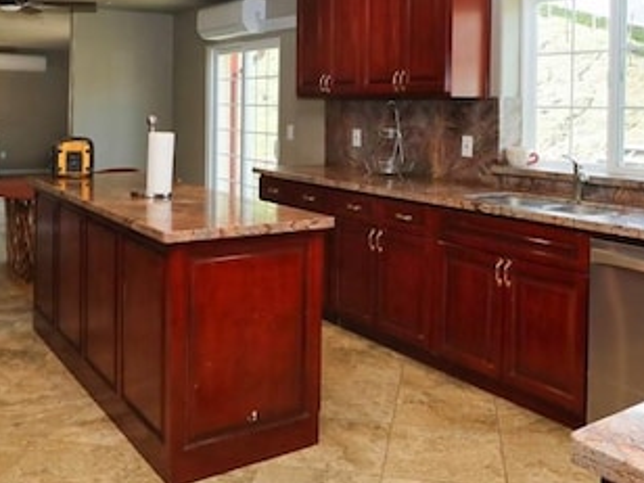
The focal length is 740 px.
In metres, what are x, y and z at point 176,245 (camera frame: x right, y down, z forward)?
(-0.49, 0.01, 2.55)

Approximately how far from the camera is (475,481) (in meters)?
2.73

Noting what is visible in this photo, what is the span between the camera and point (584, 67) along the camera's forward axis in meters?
3.80

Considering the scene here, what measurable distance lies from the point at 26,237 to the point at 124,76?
9.69ft

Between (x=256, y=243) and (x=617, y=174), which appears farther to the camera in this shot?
(x=617, y=174)

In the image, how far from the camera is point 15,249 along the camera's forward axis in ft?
18.1

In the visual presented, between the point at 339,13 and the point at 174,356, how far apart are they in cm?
287

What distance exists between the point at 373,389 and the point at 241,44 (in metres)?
4.27

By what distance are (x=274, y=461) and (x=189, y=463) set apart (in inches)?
13.4

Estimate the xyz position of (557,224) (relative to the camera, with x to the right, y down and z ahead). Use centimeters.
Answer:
(96, -8, 305)

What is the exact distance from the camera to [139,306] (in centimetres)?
285

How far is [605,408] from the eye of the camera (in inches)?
118

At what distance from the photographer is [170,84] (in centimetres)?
810

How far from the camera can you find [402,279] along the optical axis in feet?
13.0

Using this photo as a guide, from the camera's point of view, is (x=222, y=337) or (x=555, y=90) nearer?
(x=222, y=337)

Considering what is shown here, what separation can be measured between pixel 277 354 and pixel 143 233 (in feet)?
2.22

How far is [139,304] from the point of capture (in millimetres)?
2848

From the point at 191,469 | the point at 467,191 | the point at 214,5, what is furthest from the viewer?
the point at 214,5

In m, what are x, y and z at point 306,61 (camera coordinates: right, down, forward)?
(-0.11, -1.26, 5.06)

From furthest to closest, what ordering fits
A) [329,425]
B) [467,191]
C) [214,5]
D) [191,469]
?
[214,5]
[467,191]
[329,425]
[191,469]

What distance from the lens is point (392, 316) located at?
13.3ft

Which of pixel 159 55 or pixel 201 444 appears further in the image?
pixel 159 55

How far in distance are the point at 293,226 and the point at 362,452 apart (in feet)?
3.00
